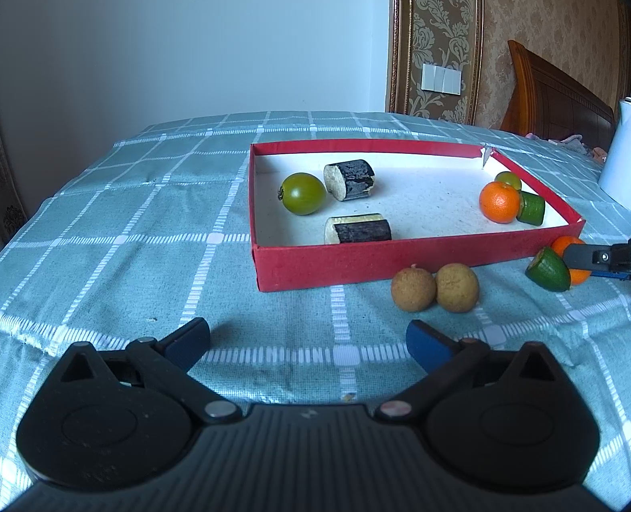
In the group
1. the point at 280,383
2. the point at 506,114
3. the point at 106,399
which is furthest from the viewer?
the point at 506,114

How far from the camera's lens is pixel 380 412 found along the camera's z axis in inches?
2.40

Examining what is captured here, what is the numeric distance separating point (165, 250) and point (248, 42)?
0.701m

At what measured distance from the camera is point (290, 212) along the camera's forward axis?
240 mm

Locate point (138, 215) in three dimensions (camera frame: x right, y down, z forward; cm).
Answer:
(-16.5, -3.7, 24.3)

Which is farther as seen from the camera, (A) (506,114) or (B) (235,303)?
(A) (506,114)

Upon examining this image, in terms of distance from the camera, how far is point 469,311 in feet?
0.538

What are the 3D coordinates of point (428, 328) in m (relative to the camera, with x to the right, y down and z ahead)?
(0.050, 0.032, 0.122)

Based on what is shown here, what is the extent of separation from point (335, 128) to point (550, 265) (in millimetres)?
400

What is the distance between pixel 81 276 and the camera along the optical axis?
17.5cm

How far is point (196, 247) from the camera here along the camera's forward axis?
0.686 feet

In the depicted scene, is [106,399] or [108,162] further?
[108,162]

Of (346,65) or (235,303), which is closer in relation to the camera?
(235,303)

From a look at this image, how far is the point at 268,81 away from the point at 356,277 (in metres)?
0.738

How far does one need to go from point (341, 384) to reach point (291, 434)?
81 mm

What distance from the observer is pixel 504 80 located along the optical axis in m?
0.888

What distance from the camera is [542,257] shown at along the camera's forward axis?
6.77 inches

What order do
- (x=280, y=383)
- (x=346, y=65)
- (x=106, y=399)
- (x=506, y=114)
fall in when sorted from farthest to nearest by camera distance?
(x=506, y=114) → (x=346, y=65) → (x=280, y=383) → (x=106, y=399)

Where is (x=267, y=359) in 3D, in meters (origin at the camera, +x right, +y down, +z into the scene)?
(-0.023, 0.051, 0.139)

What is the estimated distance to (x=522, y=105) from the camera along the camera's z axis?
2.784 feet

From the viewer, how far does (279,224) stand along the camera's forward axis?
0.743ft

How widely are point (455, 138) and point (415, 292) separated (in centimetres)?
43.6

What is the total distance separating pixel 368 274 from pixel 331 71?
2.564 ft
